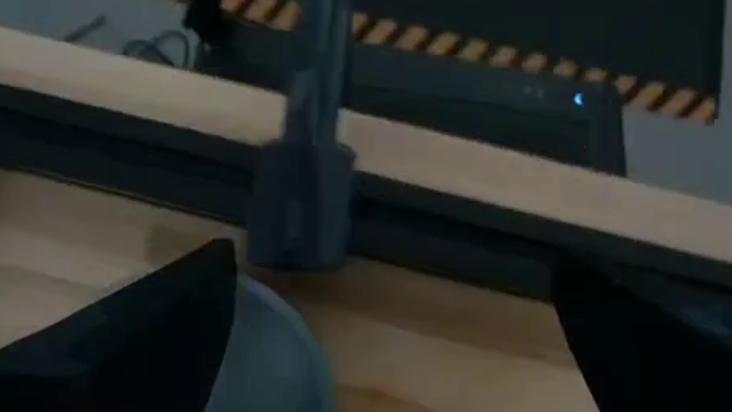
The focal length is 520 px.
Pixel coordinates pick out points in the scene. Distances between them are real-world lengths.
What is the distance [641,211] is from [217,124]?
11.9 centimetres

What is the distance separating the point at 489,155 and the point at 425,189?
24mm

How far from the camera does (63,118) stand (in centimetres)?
13.4

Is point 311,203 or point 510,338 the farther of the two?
point 510,338

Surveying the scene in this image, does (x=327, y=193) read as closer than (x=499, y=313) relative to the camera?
Yes

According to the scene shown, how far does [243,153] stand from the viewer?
13.1 cm

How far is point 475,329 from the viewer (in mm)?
144

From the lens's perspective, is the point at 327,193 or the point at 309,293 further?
the point at 309,293

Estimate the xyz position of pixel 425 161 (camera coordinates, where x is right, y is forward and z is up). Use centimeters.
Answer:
(1.6, 14.4, 1.2)

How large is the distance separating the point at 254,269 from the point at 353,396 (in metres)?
0.04

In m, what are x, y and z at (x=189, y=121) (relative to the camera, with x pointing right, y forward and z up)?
(-0.050, 0.144, 0.024)

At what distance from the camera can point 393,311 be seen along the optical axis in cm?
14.4

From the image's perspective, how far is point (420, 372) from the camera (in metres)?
0.14

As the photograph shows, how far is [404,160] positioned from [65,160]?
90 millimetres

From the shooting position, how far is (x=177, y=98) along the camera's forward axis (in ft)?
0.48

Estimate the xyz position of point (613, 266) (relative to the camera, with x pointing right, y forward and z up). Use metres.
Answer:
(0.045, 0.096, -0.011)

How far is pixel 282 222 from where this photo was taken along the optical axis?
0.12 m

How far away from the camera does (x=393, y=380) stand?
0.460 feet

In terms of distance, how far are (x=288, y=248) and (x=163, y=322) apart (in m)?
0.05

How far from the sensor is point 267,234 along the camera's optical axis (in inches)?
4.75

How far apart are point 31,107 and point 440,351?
12.7 centimetres
